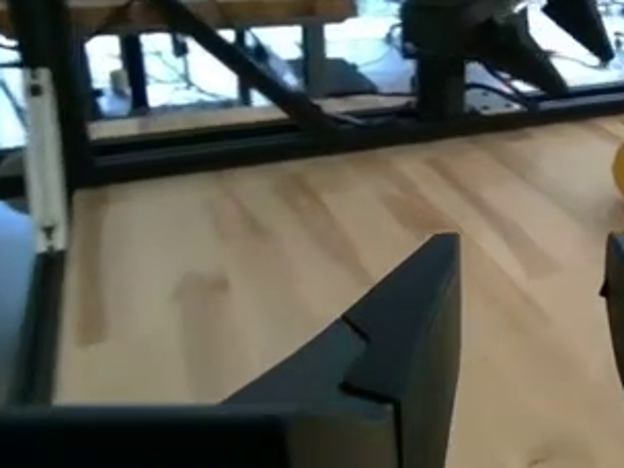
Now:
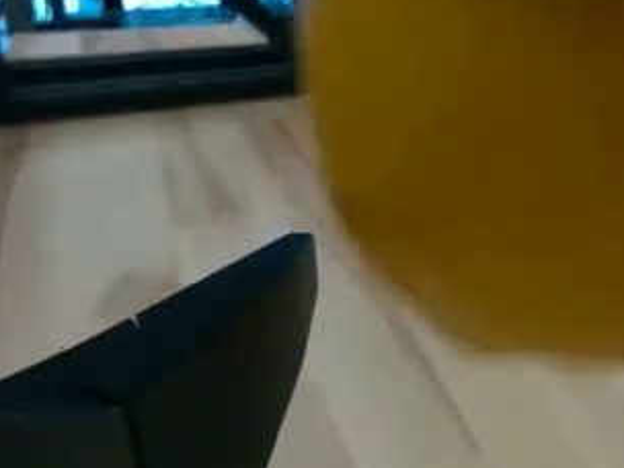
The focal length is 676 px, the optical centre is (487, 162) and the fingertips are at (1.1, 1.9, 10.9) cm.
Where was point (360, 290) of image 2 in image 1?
[355, 281]
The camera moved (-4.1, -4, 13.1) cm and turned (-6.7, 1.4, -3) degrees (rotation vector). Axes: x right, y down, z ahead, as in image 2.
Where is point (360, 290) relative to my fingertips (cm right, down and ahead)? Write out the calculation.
In image 1: (355, 281)
Lens distortion: small
Without the rotation = (355, 281) rotated by (6.7, -1.4, 3) degrees = (336, 194)
Shift in y = 194 - 290 = -96 px
Pixels from centre = 194 - 162 = 32 px
Depth = (focal length * move down - pixels from centre * move ahead) / shift = (676 * (-4) - 32 * 13.1) / (-96) = (-2704 - 419.2) / (-96) = -3123.2 / (-96) = 32.5 cm
Right of the camera = (x - centre x) * depth / focal length = (360 - 487) * 32.5 / 676 = -6.1 cm
Down from the camera = (y - centre y) * depth / focal length = (290 - 162) * 32.5 / 676 = 6.2 cm
Offset = (right, down, depth) - fingertips = (-6.1, 6.2, 32.5) - (1.1, 1.9, 10.9) = (-7.2, 4.3, 21.6) cm
Between the fingers? no
